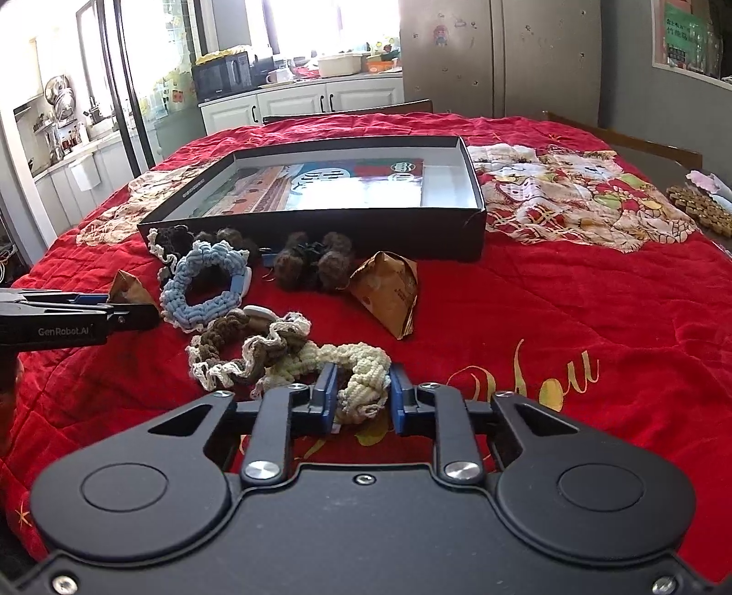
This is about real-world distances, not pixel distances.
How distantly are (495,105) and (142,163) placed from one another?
1943mm

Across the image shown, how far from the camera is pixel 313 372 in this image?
14.9 cm

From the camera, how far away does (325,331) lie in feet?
0.679

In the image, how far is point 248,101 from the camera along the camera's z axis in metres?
1.782

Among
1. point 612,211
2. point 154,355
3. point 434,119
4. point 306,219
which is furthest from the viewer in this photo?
point 434,119

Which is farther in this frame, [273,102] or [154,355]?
[273,102]

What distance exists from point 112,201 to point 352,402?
60.4cm

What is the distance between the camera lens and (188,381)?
7.00 inches

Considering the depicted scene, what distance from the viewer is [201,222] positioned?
26.6 cm

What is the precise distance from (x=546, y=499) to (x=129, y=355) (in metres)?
0.250

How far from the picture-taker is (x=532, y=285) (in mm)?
217

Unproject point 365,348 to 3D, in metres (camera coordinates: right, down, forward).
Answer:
(0.001, 0.026, 0.146)

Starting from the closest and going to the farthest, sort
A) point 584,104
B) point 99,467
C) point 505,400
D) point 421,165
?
point 99,467 < point 505,400 < point 421,165 < point 584,104

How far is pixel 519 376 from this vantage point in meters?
0.162

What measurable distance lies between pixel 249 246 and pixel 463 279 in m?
0.162

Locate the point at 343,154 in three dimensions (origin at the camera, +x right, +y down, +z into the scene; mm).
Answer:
(-27, -175, 422)

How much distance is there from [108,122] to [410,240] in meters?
3.710

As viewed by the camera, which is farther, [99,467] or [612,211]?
[612,211]

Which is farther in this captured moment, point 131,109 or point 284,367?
point 131,109

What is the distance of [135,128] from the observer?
59.57 inches

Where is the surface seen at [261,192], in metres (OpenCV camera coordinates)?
(-0.120, -0.113, 0.380)

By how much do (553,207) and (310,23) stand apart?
7.765ft

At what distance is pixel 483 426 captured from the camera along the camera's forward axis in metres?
0.084
